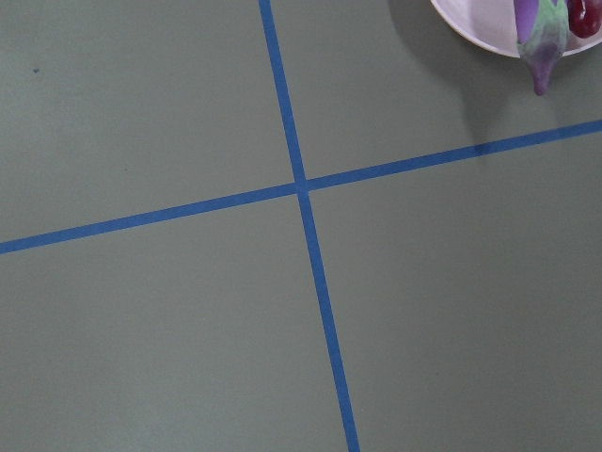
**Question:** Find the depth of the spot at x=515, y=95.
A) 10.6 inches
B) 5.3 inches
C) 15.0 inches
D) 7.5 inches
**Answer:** C

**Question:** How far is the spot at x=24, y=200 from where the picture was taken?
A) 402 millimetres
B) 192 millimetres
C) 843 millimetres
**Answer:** A

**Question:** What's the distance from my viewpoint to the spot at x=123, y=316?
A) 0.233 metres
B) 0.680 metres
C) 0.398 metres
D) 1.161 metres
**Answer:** C

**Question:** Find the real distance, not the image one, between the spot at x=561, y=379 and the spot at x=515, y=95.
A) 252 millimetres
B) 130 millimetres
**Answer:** A

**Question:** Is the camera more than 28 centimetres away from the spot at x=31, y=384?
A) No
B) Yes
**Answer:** B

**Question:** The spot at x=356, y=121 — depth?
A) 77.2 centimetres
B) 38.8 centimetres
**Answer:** B

